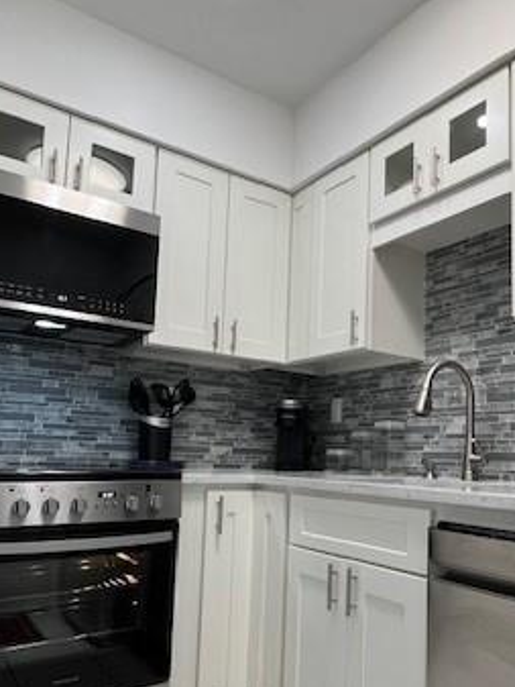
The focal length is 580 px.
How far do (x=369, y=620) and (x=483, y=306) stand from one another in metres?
1.15

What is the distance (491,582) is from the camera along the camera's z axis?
3.67 feet

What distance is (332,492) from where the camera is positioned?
1623 mm

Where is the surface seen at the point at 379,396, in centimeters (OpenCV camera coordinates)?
(53, 23, 238)

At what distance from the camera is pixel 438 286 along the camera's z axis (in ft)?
7.21

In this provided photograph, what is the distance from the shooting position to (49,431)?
2211 mm

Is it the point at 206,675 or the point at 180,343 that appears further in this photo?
the point at 180,343

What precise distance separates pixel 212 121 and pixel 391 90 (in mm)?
738

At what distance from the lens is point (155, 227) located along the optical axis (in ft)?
7.17

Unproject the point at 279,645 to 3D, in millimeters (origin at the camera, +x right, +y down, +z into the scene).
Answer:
(75, 968, 1763)

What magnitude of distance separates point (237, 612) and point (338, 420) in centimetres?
97

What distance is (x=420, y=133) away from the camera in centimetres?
196

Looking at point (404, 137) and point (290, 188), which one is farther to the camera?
point (290, 188)

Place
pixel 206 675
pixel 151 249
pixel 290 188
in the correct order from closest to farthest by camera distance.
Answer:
pixel 206 675 < pixel 151 249 < pixel 290 188

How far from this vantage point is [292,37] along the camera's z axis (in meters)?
2.22

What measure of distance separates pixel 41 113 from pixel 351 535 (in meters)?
1.71

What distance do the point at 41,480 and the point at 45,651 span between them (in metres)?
0.50

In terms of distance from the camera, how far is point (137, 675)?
1.73 meters

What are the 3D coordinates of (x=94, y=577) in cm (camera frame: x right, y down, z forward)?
(-48, 71, 175)

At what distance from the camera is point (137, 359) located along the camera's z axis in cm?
244

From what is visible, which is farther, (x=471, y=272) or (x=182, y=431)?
(x=182, y=431)

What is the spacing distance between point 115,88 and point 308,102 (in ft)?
2.59

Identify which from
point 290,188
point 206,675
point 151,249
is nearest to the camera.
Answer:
point 206,675
